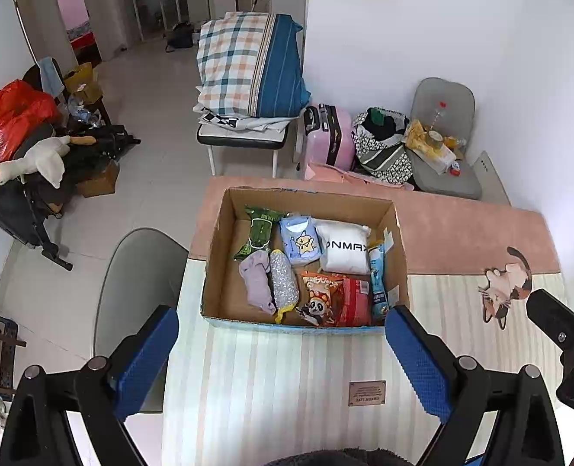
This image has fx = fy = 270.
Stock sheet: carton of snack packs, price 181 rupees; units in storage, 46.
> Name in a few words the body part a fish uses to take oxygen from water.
Its gills.
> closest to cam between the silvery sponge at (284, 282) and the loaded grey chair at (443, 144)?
the silvery sponge
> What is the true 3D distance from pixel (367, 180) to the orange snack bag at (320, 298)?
33.5 inches
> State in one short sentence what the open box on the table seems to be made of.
It seems to be made of brown cardboard.
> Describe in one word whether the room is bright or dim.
Bright
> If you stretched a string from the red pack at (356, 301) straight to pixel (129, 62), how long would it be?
159.9 inches
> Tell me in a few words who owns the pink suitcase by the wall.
Can't tell from the photo.
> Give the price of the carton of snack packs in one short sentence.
The carton of snack packs costs 181 rupees.
